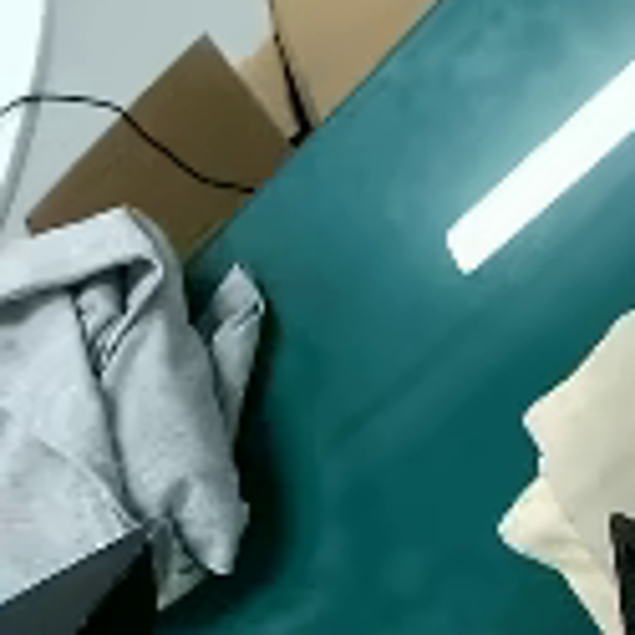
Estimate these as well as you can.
closest to lens, the spot at pixel (x=2, y=210) or the spot at pixel (x=226, y=520) = the spot at pixel (x=226, y=520)
the spot at pixel (x=22, y=474) depth from viewpoint = 42.6 centimeters
Distance (the spot at pixel (x=22, y=474), the spot at pixel (x=22, y=500)) = 1.0 centimeters
depth of the spot at pixel (x=22, y=500) = 42.2 centimeters
distance the spot at pixel (x=43, y=495) to the spot at pixel (x=226, y=520) = 7.0 centimeters
